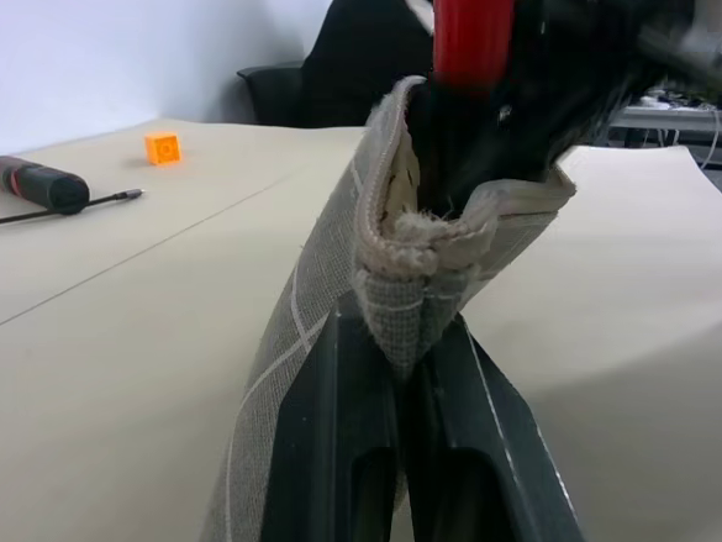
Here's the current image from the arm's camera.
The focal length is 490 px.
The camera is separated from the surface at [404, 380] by 2.7 in.
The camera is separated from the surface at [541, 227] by 4.4 in.
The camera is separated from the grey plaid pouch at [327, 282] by 4.2 in.
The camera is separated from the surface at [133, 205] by 16.5 in.
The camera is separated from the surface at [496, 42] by 3.8 in.
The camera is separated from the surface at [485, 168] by 4.2 in.
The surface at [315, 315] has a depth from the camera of 4.1 in.
